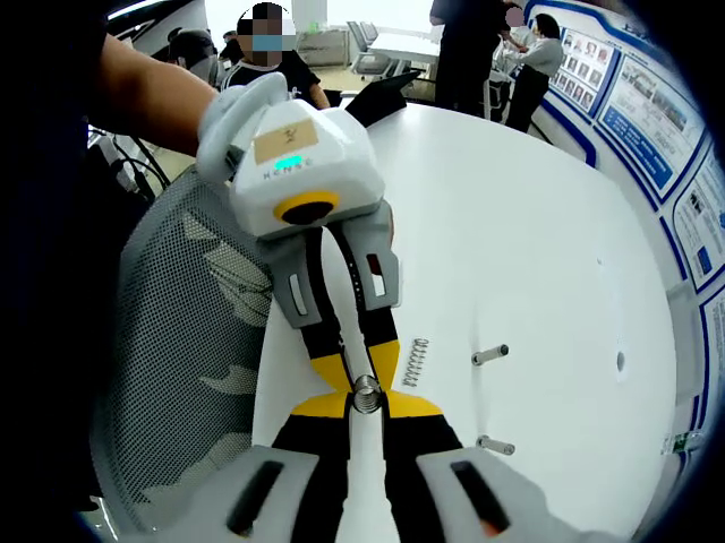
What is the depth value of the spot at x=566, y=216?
363 millimetres
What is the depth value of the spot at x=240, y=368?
247 millimetres
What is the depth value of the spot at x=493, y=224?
331 millimetres
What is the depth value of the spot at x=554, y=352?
243 millimetres
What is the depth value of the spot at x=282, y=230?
124 millimetres
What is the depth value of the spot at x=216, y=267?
225 millimetres
